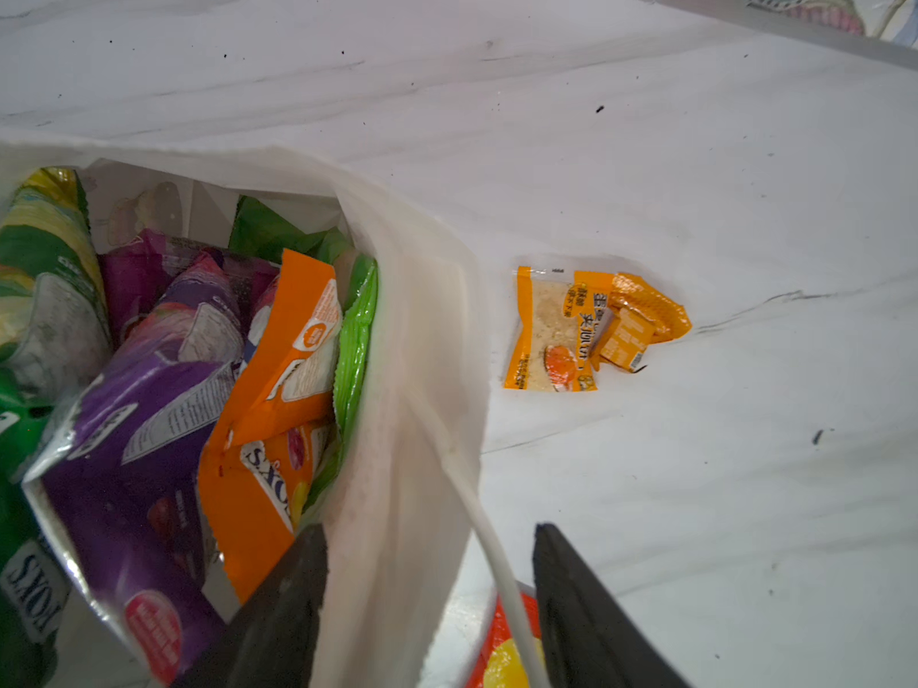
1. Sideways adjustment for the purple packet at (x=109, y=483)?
Left: 101 mm.
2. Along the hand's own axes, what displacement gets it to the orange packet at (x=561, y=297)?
Right: 111 mm; down: 32 mm; forward: 221 mm.
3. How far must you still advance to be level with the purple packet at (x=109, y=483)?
29 mm.
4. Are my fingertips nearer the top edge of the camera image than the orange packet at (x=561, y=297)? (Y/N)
N.
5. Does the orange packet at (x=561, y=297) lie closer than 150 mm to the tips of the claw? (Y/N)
N.
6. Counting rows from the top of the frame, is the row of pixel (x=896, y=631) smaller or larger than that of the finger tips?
Larger.
